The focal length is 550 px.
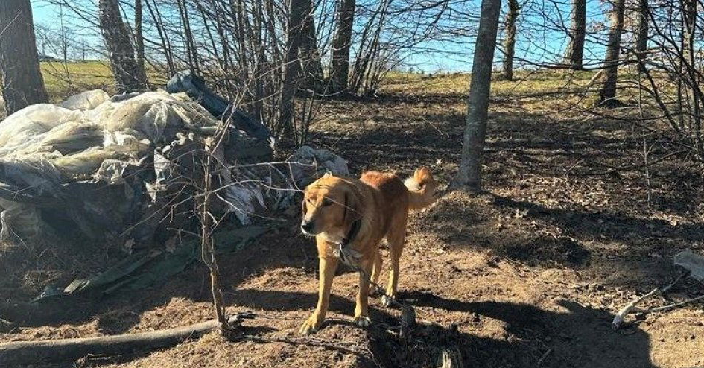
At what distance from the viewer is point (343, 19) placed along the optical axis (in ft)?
25.5

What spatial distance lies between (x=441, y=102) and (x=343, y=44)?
388 centimetres

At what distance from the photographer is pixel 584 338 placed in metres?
4.41

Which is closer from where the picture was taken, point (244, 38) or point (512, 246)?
point (512, 246)

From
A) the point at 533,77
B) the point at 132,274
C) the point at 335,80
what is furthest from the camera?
the point at 533,77

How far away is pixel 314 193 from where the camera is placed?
12.1 feet

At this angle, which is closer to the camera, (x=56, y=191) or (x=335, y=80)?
(x=56, y=191)

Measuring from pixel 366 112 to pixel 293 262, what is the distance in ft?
18.6

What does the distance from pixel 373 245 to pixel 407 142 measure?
16.8 feet

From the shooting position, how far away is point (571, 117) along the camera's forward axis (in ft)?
32.3

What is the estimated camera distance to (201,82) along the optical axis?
24.9 ft

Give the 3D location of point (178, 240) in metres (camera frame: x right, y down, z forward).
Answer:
(-1.85, 0.61, 5.81)

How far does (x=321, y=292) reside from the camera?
404cm

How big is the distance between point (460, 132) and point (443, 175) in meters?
2.07

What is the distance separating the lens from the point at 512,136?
917 cm

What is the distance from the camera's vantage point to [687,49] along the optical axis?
5.84 m

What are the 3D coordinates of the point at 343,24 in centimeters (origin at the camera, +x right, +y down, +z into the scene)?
(-12, -235, 803)

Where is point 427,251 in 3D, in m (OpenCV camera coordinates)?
(0.82, 0.73, 5.93)

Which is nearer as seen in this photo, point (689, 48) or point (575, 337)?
point (575, 337)

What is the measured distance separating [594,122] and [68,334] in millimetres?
8644

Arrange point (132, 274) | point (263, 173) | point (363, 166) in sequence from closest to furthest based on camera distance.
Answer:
point (132, 274) → point (263, 173) → point (363, 166)

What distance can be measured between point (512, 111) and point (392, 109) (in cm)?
236

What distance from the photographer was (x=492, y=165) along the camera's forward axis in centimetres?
792
